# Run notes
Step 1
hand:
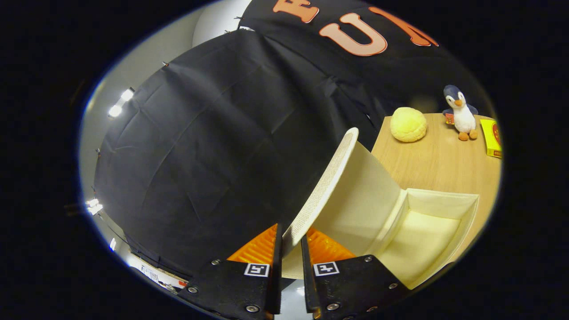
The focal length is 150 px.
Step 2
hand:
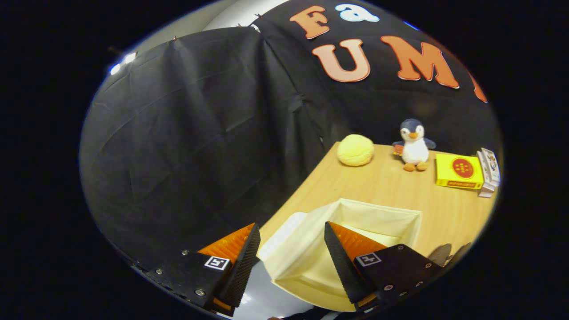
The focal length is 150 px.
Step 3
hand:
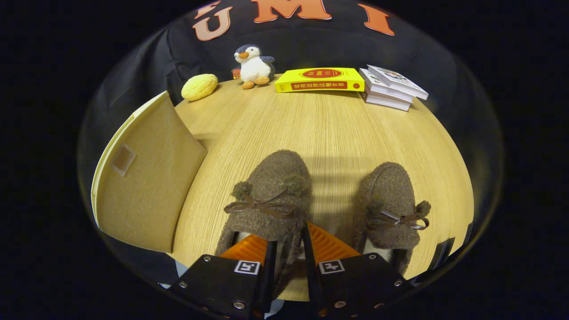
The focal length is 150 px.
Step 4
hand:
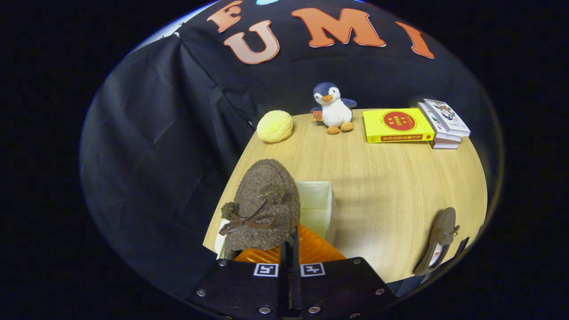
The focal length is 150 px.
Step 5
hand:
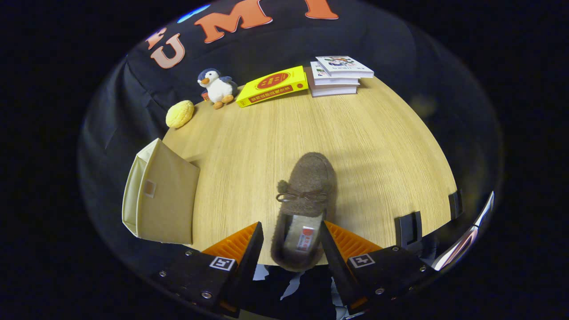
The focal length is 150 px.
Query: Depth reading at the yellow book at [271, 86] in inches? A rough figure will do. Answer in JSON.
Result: {"result_in": 17}
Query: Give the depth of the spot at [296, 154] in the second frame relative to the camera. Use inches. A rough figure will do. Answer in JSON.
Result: {"result_in": 41}
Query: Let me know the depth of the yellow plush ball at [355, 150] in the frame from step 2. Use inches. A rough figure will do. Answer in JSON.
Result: {"result_in": 22}
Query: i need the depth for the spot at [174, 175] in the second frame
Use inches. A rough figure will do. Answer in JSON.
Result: {"result_in": 21}
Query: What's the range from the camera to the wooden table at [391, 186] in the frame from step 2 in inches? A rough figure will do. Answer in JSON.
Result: {"result_in": 17}
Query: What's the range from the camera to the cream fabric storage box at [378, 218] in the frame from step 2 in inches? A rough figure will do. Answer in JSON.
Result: {"result_in": 10}
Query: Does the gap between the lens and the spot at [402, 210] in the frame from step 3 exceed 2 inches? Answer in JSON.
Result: {"result": true}
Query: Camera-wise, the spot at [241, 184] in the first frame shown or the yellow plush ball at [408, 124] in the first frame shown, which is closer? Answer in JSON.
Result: {"result": "yellow plush ball at [408, 124] in the first frame shown"}
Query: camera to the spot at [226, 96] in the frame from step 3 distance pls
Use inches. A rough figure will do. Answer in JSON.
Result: {"result_in": 17}
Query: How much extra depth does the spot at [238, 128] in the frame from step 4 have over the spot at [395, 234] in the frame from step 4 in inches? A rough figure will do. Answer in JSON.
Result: {"result_in": 30}
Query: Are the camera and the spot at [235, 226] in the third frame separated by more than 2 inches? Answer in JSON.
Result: {"result": true}
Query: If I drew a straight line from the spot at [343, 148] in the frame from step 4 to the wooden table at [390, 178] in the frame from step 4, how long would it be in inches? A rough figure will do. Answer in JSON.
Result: {"result_in": 8}
